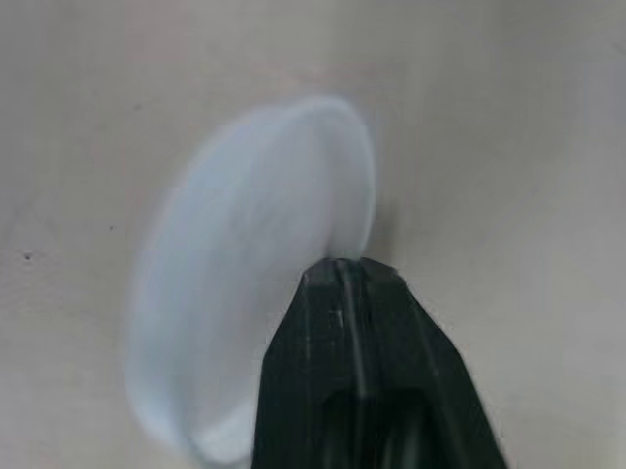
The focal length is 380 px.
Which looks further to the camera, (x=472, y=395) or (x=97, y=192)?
(x=97, y=192)

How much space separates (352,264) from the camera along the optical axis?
0.083m

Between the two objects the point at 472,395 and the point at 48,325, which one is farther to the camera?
the point at 48,325

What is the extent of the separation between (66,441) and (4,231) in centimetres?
5.3

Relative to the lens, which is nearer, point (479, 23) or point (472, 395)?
point (472, 395)

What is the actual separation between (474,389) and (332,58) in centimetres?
7.5

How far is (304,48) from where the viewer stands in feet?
0.289

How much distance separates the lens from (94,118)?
85mm

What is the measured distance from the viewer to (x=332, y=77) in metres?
0.089

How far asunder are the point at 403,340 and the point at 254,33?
0.074 meters

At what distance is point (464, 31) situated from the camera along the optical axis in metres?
0.094

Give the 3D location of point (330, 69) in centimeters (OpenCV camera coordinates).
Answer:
(0.3, -3.9, 8.9)

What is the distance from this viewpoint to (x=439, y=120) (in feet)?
0.317

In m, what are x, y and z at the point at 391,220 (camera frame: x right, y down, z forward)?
(0.020, -0.004, 0.098)

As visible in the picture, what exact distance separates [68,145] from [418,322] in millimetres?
84

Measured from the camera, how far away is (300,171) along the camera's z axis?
86 millimetres

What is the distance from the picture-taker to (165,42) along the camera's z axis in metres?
0.085

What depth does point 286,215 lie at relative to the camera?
0.086m

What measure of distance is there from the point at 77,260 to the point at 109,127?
0.032 m

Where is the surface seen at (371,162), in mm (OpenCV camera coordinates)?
(14, -18, 93)
